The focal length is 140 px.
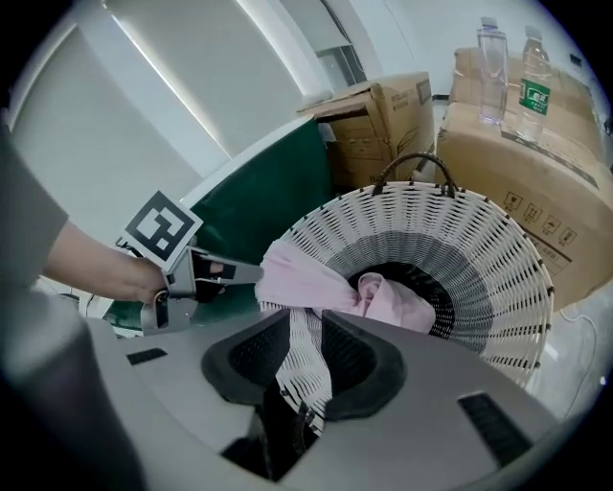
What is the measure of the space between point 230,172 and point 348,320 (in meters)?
0.369

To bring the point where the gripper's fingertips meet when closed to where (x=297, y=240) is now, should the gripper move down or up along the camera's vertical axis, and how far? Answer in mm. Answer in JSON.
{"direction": "up", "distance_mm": 56}

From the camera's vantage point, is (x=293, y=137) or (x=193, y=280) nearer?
(x=193, y=280)

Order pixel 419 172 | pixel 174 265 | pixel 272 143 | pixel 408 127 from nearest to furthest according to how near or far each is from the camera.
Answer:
1. pixel 174 265
2. pixel 272 143
3. pixel 408 127
4. pixel 419 172

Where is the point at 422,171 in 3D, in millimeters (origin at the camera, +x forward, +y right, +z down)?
(700, 702, -431)

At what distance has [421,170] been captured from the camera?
70.0 cm

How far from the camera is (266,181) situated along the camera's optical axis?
0.366m

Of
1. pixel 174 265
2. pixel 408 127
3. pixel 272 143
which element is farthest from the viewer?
pixel 408 127

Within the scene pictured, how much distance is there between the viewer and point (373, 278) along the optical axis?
0.384 metres

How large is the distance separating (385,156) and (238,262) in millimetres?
595

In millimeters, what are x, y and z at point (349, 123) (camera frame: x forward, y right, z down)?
(441, 152, -440)

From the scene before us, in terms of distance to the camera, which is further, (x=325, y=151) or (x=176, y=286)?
(x=325, y=151)

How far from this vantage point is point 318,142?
0.449 metres

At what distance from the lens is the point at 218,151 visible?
690 mm

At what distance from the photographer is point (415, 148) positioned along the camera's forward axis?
53.5cm

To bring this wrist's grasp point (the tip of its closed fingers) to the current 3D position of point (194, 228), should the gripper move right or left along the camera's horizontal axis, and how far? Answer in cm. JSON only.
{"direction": "left", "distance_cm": 11.0}

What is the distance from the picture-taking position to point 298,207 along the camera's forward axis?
48.7 centimetres

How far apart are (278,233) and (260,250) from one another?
0.080 meters

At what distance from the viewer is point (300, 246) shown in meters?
0.306

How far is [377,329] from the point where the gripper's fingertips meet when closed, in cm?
5.9

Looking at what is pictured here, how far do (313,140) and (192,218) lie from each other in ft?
1.497

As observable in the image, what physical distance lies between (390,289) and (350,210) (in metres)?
0.241

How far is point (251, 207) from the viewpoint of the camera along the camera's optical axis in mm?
364

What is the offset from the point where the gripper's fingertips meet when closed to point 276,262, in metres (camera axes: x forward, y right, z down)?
(0.159, -0.052, -0.014)

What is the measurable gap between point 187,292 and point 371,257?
0.413m

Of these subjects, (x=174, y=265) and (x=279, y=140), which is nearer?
(x=174, y=265)

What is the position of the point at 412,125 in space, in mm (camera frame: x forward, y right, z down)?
(432, 439, -490)
